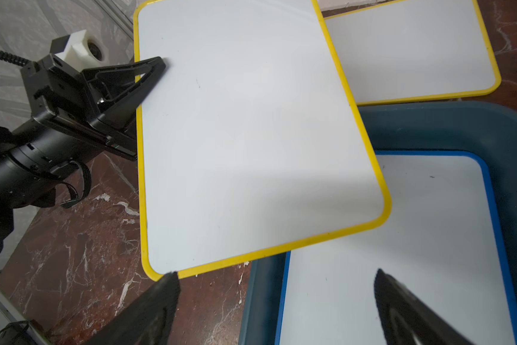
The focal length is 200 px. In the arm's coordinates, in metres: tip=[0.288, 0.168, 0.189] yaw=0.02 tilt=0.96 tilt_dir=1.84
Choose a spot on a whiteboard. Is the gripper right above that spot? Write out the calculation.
Whiteboard: at (261, 178)
Where the gripper would land: (321, 276)
Gap right in the picture ≈ -0.028 m
Gap up in the picture ≈ 0.069 m
Picture right, in the arm's axes = (cos(yaw), sin(yaw)) = (cos(0.02), sin(0.02)) = (1.000, 0.020)
Picture up, in the arm's axes = (-sin(yaw), cos(yaw)) = (-0.020, 1.000)
Move = gap right × picture right + gap up × picture up = -0.028 × (1.000, 0.020) + 0.069 × (-0.020, 1.000) = (-0.029, 0.068) m
New position = tip + move = (0.288, 0.168) + (-0.029, 0.068) = (0.259, 0.236) m
Distance to move = √((-0.029)² + 0.068²) = 0.074 m
Lined up (within 0.02 m)? 0.074 ≥ 0.02, so no
